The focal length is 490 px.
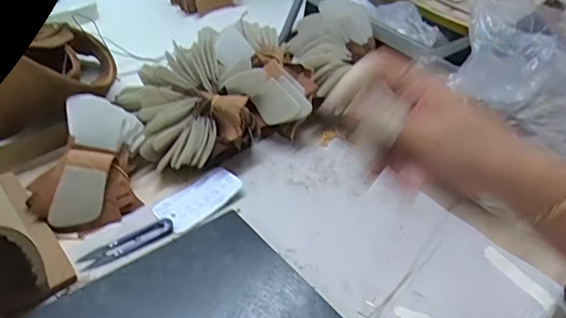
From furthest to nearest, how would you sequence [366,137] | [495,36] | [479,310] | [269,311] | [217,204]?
[495,36] > [217,204] > [479,310] > [269,311] > [366,137]

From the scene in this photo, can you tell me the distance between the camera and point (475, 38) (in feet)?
2.013

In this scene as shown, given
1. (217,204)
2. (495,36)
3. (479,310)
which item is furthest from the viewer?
(495,36)

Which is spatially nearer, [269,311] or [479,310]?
[269,311]

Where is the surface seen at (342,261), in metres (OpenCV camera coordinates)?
(0.066, 0.112, 0.536)

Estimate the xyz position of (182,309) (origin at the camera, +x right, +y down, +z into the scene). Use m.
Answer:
(-0.092, 0.138, 0.450)

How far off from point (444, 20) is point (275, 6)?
334 mm

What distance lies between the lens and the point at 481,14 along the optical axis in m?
0.643

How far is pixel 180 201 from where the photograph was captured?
575mm

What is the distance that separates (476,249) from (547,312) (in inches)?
3.61

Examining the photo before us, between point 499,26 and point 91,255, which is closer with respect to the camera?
point 91,255

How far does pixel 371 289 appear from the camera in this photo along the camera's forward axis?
51.2 cm

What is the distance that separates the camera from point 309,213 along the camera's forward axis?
58.1cm

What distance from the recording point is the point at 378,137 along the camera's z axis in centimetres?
32.1

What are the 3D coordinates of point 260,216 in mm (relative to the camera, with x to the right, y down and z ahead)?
(-26, 67, 568)

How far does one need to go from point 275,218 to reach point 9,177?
0.302 metres

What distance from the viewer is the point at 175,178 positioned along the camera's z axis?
595 mm

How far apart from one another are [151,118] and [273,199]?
17.9 centimetres

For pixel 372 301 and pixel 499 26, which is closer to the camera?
pixel 372 301

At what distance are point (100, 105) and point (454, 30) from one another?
54.4 centimetres

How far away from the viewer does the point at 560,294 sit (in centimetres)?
52.5

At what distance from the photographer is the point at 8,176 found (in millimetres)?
548

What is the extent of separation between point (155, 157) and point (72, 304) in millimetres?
206
